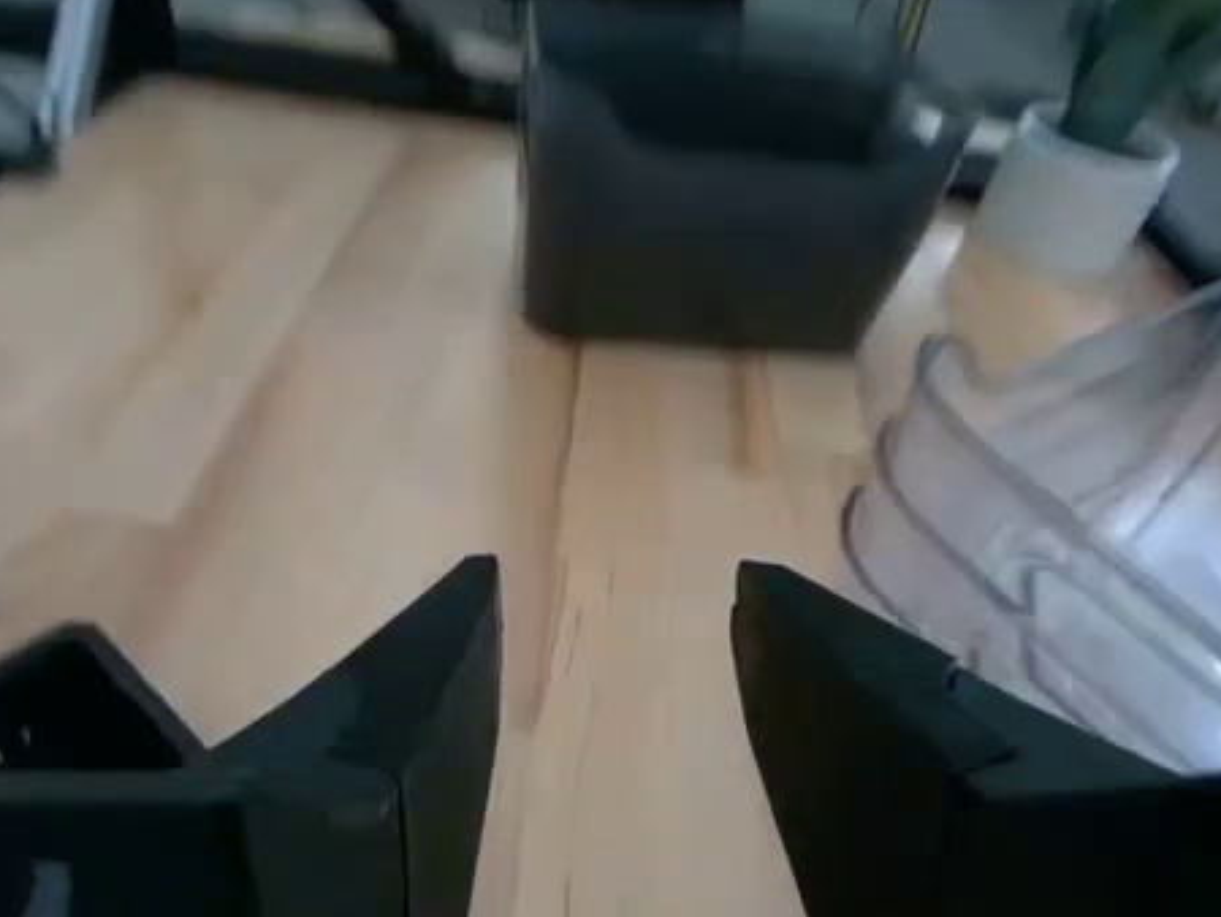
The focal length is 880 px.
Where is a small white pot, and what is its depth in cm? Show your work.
Pixel: (1073, 196)
Edge pixels: (1001, 156), (1142, 222)
Span in the image = √((1142 − 1001)² + (222 − 156)²) = 156 px
Actual span ≈ 9.4 cm
Depth = focal length × actual span / span in the image = 880 × 9.4 / 156 = 53.0 cm
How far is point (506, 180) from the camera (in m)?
0.563
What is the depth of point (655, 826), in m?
0.250
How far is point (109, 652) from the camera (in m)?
0.230
